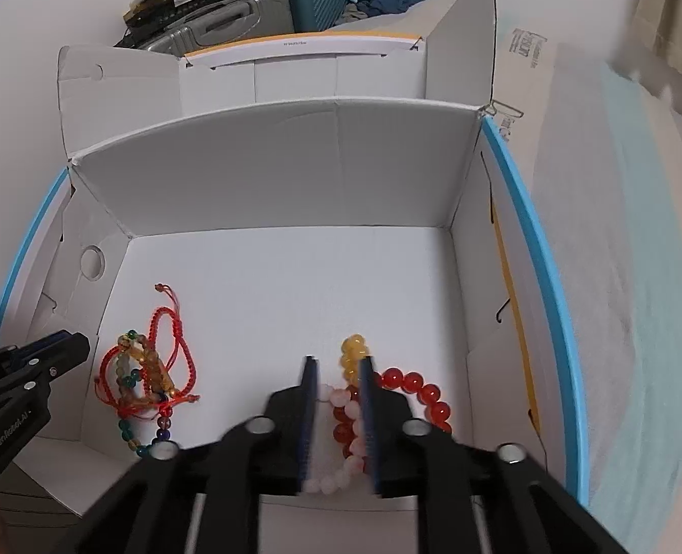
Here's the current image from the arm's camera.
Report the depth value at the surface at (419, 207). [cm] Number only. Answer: 24.4
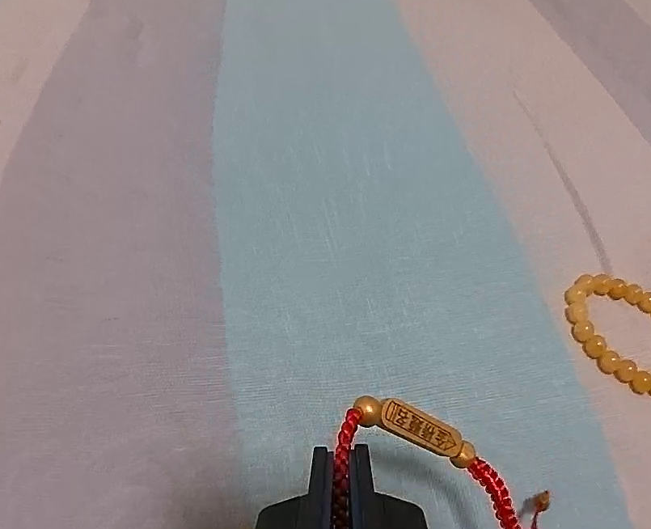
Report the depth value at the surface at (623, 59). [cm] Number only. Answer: 36.6
